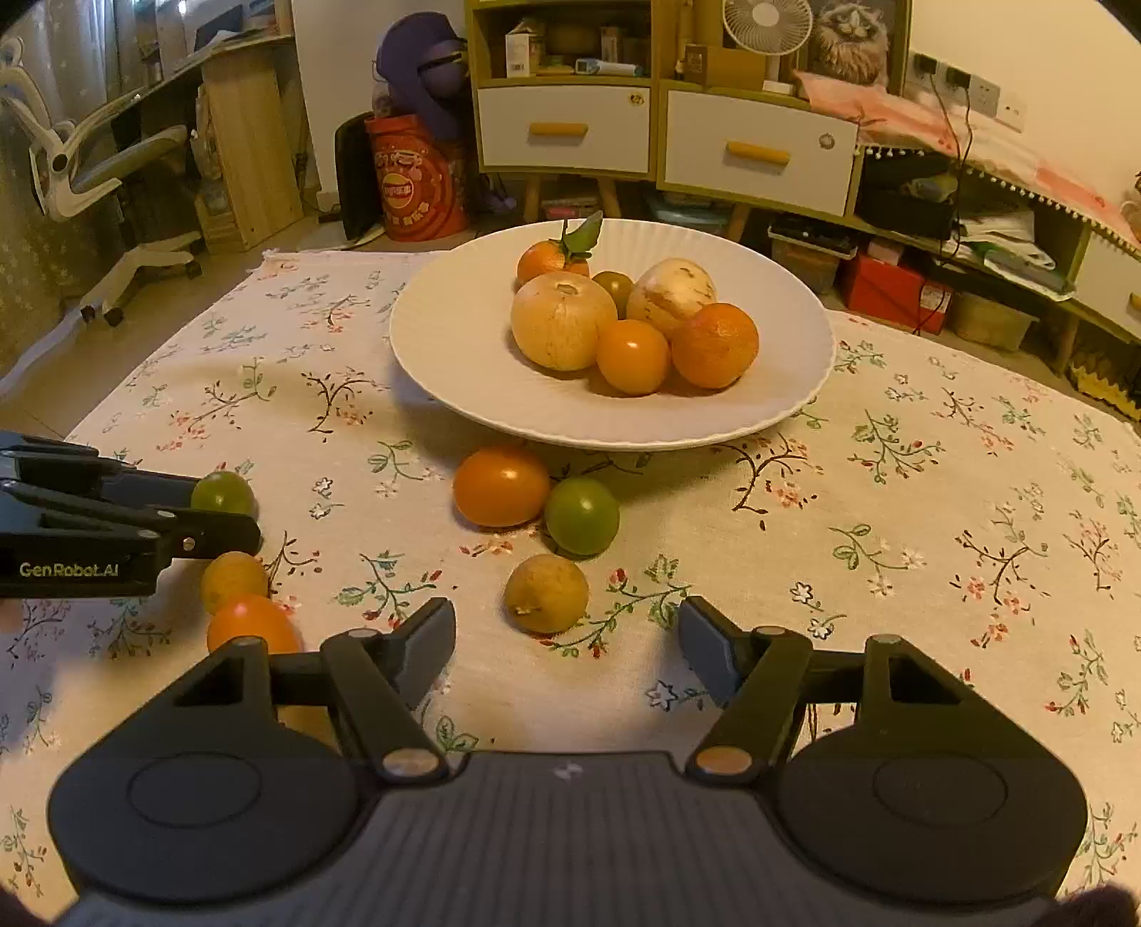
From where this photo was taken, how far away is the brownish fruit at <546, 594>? roughly 157mm
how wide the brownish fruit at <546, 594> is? roughly 26mm
